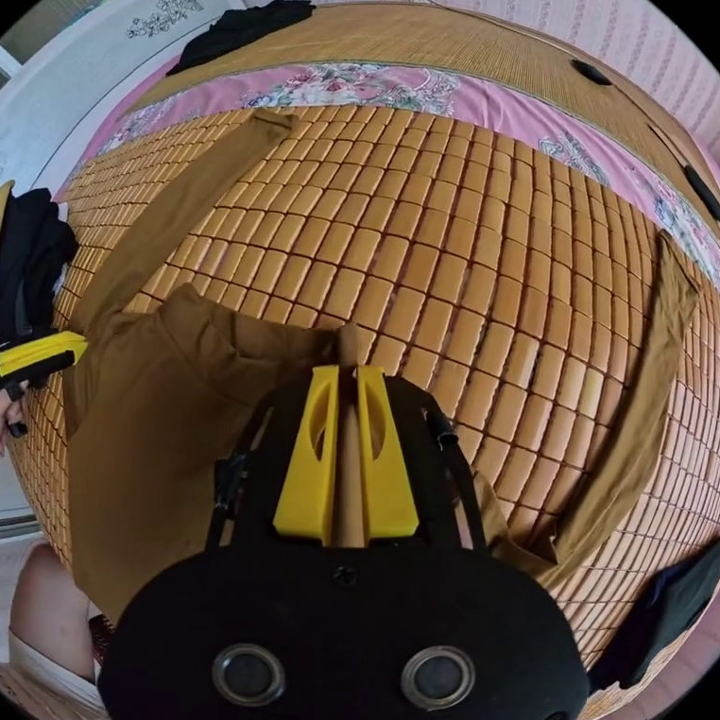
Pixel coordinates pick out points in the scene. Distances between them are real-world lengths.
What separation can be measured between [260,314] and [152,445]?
16.4 centimetres

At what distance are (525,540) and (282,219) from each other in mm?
375

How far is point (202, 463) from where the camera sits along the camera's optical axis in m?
0.19

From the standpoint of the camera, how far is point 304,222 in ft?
0.79

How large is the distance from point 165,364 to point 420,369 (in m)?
0.23

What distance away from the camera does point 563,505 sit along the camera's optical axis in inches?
6.56

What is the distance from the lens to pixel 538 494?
0.567 ft

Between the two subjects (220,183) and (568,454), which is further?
(220,183)

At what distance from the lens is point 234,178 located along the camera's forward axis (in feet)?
0.86

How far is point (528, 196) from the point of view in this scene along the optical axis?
219mm

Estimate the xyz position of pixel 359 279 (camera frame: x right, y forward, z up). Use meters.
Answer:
(0.000, 0.221, 0.069)

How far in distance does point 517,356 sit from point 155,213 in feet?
1.45

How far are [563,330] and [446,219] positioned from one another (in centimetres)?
14.5

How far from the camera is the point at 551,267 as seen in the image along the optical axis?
20.4 centimetres

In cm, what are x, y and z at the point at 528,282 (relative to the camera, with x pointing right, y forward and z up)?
(15.1, 20.4, 7.0)

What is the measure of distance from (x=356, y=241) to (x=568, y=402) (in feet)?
0.76

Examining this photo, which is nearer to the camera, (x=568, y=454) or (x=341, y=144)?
(x=568, y=454)

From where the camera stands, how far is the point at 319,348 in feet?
0.69

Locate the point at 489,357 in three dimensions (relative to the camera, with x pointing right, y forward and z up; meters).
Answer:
(0.104, 0.198, 0.002)

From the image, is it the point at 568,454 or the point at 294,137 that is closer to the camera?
the point at 568,454

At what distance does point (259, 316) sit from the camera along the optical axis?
8.92 inches
